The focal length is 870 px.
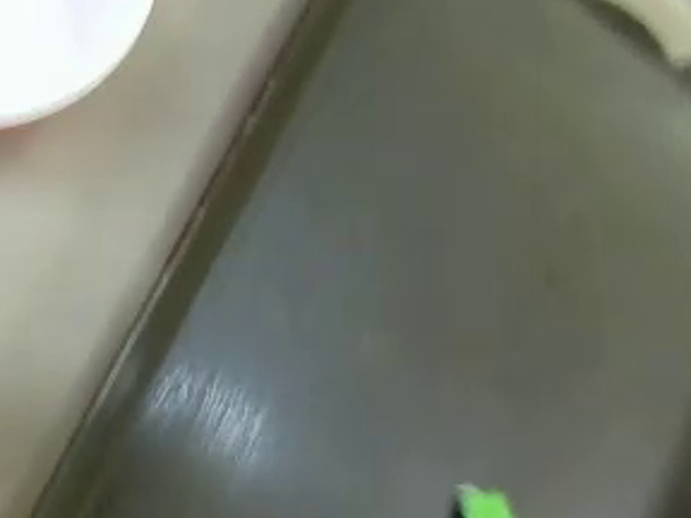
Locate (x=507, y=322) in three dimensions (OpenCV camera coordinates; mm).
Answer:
(70, 27, 368)

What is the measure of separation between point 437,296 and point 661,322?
12.2 cm

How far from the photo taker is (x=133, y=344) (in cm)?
28.7

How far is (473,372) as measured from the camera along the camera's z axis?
36.1 centimetres

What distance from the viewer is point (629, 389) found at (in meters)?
0.390

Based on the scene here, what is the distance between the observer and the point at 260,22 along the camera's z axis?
0.343 meters

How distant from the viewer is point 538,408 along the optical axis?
371mm

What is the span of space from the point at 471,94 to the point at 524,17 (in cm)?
5.0

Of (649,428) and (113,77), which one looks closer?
(113,77)

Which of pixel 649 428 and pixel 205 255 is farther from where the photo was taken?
pixel 649 428

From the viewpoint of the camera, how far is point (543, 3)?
1.271 ft

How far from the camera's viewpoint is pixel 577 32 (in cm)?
39.3

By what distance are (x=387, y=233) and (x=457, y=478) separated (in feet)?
0.347

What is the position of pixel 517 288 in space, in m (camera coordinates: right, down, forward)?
(0.074, 0.013, 0.370)

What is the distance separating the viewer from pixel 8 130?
30.5 centimetres

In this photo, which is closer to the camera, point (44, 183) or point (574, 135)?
point (44, 183)

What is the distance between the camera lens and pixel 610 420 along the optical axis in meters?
0.385

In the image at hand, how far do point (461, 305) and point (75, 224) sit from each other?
15.9cm

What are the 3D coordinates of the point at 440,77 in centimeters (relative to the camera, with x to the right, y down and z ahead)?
(4.1, -7.6, 36.5)

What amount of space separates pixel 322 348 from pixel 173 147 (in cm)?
9.7

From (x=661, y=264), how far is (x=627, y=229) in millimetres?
26
